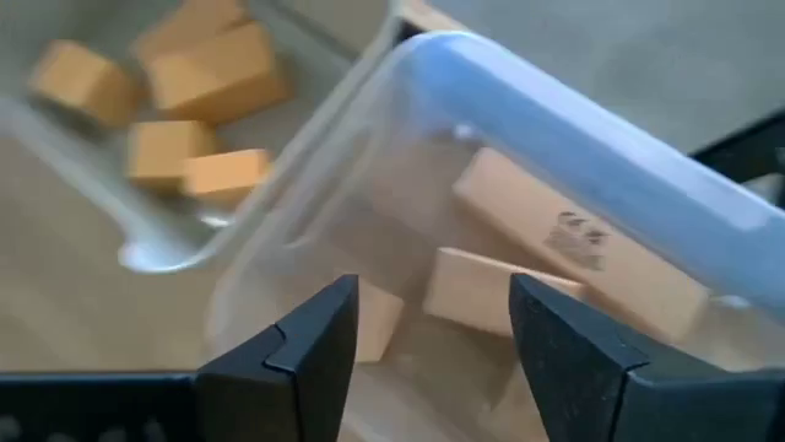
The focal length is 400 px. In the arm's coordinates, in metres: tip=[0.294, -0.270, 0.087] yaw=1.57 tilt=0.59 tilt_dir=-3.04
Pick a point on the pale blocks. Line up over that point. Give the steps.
Pale blocks: at (472, 295)
Spot straight below the gripper: (434, 299)
Offset right in the image ≈ 0.016 m
Offset up in the image ≈ 0.002 m
Image right, in the arm's axes = (cos(yaw), sin(yaw)) = (cos(1.57), sin(1.57)) = (0.001, 1.000)
Image up, in the arm's axes = (-sin(yaw), cos(yaw)) = (-1.000, 0.001)
Move = offset right × image right + offset up × image up = 0.016 × (0.001, 1.000) + 0.002 × (-1.000, 0.001) = (-0.002, 0.016) m
Target = tip + move = (0.294, -0.270) + (-0.002, 0.016) = (0.292, -0.254) m
Length of the move = √((-0.002)² + 0.016²) = 0.016 m
Lined up already (within 0.02 m)? 0.016 < 0.02, so yes
